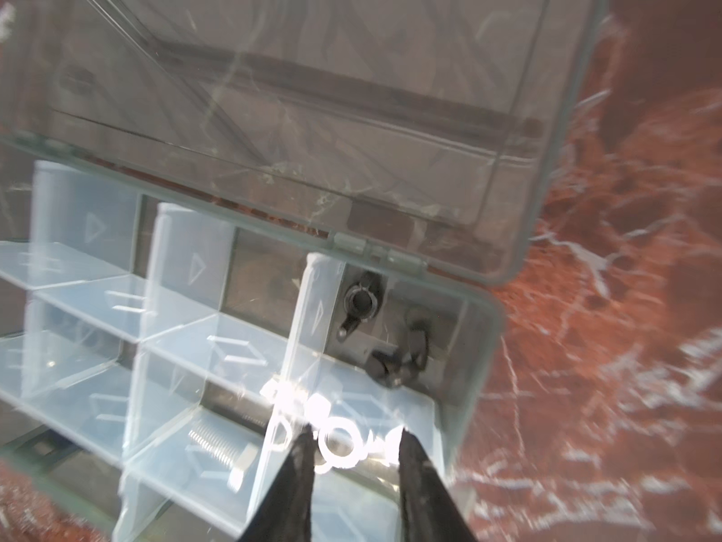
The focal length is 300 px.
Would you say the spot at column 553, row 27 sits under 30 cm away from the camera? Yes.
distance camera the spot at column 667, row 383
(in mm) 147
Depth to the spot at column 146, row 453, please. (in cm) 16.0
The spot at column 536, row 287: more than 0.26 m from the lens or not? No.
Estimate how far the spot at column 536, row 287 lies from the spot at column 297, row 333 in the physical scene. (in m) 0.119
